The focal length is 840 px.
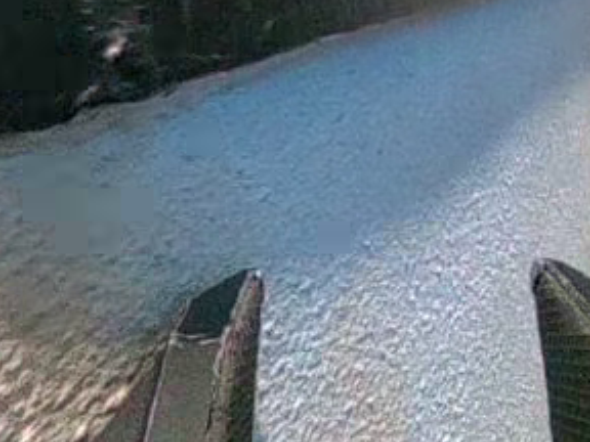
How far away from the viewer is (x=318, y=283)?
0.496ft

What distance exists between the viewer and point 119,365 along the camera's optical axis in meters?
0.099

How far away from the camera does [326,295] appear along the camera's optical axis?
154 mm

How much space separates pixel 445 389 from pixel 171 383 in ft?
0.486

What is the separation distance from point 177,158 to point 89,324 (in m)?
0.026

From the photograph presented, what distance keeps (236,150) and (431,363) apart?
0.346 feet

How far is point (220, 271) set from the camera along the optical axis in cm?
12.0

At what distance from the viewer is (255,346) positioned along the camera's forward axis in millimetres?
90

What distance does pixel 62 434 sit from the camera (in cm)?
9.1

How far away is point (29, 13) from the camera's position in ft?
0.254

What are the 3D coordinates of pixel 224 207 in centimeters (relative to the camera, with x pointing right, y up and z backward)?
(-1.0, 0.2, -11.9)

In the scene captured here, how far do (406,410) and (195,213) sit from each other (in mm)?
99

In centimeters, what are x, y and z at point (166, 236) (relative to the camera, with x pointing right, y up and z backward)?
(-1.6, -0.2, -10.7)

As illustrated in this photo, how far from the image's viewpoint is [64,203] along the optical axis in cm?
9.2

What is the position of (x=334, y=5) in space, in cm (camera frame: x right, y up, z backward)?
(0.6, 3.0, -11.3)

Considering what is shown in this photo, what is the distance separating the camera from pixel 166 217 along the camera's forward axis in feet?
0.349

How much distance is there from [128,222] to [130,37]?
0.076ft

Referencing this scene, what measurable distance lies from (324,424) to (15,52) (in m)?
0.100
